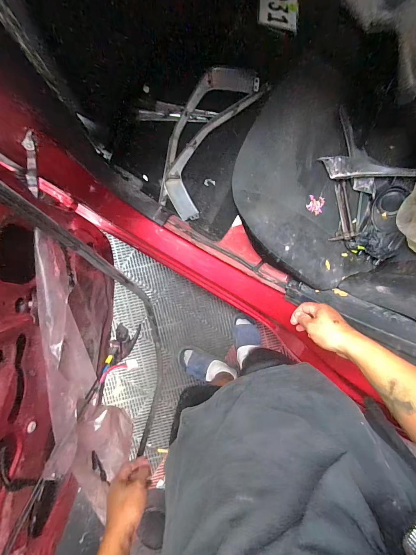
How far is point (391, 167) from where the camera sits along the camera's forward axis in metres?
0.667

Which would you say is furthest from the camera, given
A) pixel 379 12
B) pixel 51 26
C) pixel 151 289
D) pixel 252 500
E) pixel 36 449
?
pixel 151 289

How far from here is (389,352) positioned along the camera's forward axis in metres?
0.388

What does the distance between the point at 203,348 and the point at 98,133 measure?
2.933 ft

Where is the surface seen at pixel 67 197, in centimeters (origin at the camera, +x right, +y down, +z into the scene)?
(-35.2, -19.9, 76.2)

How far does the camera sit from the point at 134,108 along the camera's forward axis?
960 mm

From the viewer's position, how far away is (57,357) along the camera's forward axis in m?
0.459

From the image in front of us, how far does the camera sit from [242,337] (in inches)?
47.25

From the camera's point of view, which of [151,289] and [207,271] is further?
[151,289]

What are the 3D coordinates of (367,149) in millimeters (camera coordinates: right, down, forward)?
(407, -320, 684)

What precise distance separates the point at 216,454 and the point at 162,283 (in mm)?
977

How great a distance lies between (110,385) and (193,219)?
828 millimetres

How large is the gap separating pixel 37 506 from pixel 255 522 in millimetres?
456

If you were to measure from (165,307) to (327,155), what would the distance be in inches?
34.85

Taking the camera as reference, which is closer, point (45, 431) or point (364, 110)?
point (45, 431)

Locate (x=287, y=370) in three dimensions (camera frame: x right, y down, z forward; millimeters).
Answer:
(152, 176, 497)

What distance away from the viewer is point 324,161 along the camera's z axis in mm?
697

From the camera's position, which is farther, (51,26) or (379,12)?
(51,26)

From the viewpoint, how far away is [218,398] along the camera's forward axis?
522mm

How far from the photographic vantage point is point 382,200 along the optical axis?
27.19 inches

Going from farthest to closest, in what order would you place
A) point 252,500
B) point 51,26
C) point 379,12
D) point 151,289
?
1. point 151,289
2. point 51,26
3. point 379,12
4. point 252,500

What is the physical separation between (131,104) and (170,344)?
36.02 inches

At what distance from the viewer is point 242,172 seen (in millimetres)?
682
